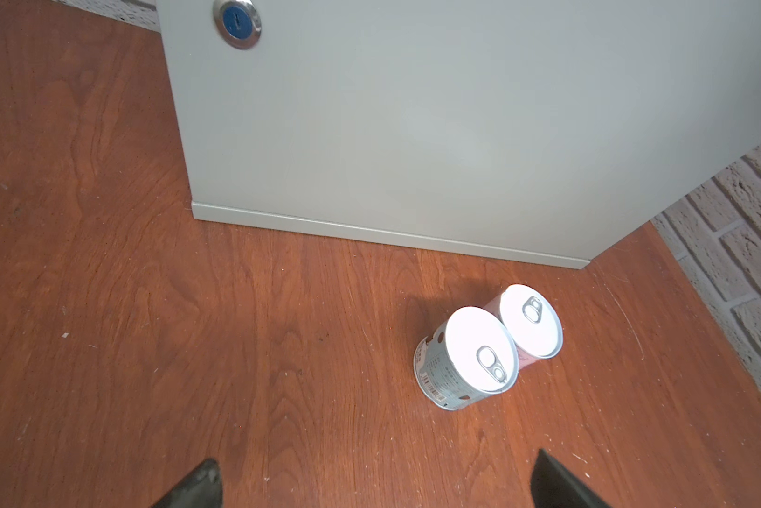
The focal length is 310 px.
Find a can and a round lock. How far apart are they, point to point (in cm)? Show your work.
Can: pixel (465, 360), depth ≈ 26.5 cm
Round lock: pixel (238, 22), depth ≈ 18.4 cm
Gap in the image plane ≈ 25.5 cm
Depth gap = 26.5 - 18.4 = 8.1 cm
Distance = √(gap in the image plane² + depth gap²) = √(25.5² + 8.1²) = 26.8 cm
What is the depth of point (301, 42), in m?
0.20
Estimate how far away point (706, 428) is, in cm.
42.4
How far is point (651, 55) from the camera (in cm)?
23.1
